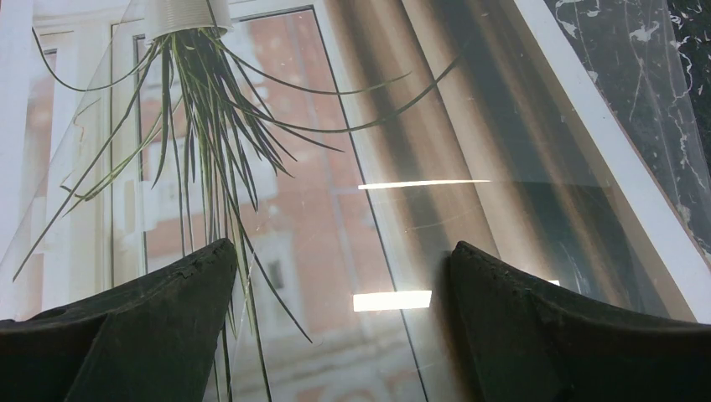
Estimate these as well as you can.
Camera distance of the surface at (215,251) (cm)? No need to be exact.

13

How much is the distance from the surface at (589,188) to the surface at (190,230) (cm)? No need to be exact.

18

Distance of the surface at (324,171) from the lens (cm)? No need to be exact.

17

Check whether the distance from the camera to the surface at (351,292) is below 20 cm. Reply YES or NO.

YES

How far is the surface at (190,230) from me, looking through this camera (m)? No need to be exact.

0.16

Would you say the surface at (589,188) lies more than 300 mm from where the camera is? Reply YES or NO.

NO

